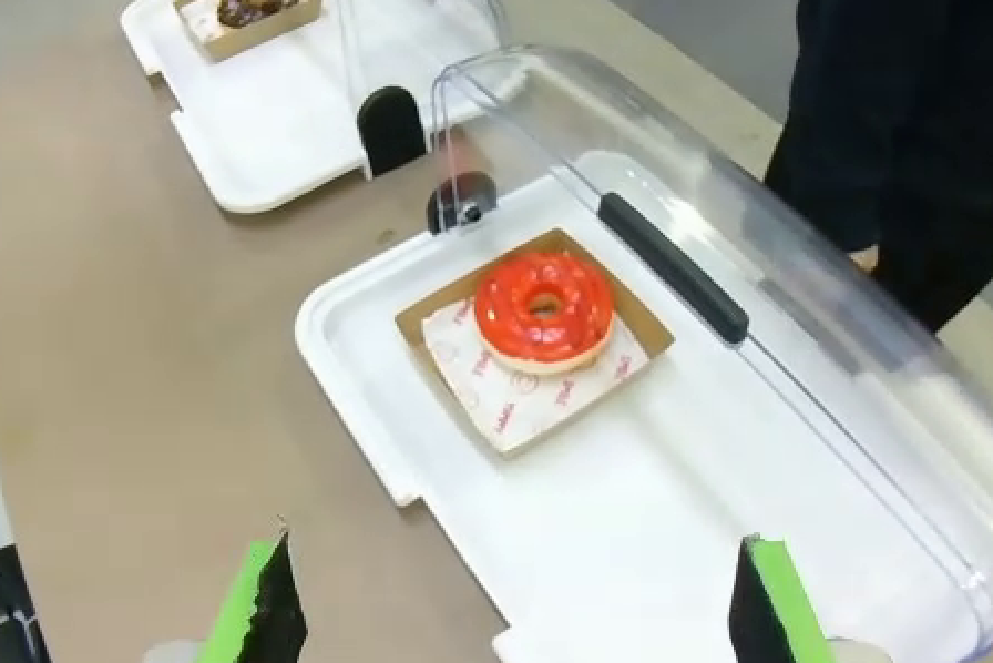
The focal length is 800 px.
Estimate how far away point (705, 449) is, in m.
0.496
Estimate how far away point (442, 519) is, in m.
0.467
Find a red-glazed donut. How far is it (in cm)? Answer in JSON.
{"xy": [539, 302], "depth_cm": 53.9}
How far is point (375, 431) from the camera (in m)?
0.498
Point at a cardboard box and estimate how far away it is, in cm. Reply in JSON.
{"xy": [220, 41], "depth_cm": 76.4}
